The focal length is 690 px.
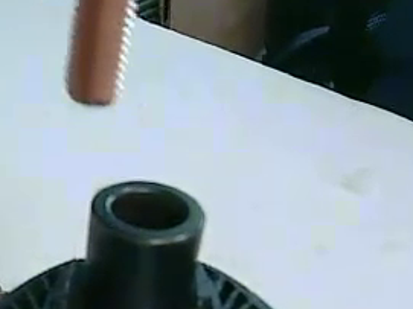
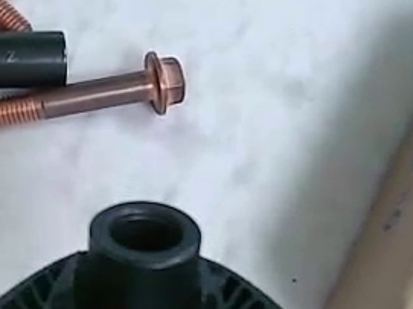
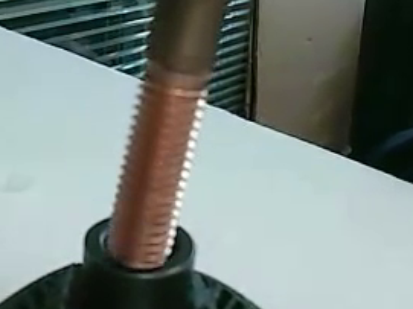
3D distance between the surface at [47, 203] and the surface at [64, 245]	1.9 inches
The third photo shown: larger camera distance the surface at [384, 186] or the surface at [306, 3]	the surface at [306, 3]
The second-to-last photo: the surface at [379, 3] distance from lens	10.1 inches
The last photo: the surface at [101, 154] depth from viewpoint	18.6 inches
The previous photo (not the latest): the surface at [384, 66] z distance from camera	9.8 inches
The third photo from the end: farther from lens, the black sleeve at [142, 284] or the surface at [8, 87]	the surface at [8, 87]
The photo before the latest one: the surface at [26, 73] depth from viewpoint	7.9 inches
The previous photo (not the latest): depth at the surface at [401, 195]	8.2 inches
